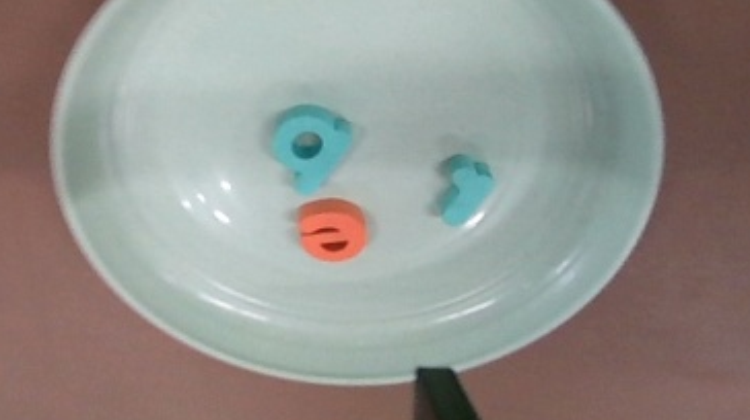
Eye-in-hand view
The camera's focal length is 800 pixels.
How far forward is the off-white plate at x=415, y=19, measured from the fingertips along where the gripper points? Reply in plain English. Still 9.9cm.
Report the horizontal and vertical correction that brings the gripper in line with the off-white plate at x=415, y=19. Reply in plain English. 6.2cm right and 7.4cm up.
